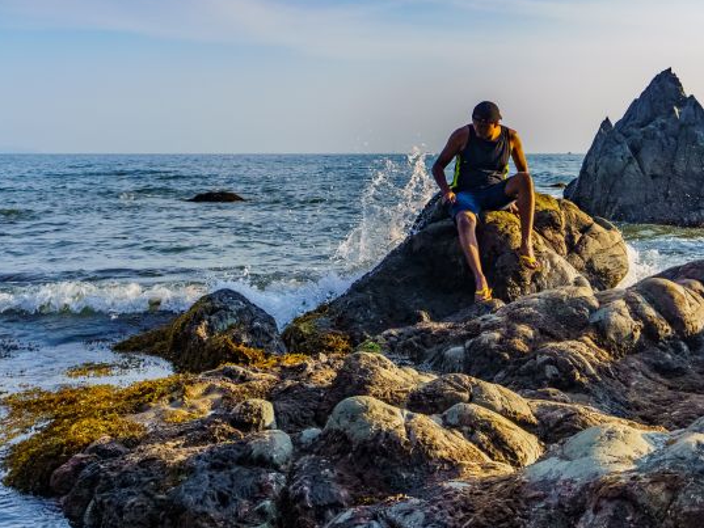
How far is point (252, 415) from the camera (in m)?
4.824
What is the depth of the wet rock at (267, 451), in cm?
417.6
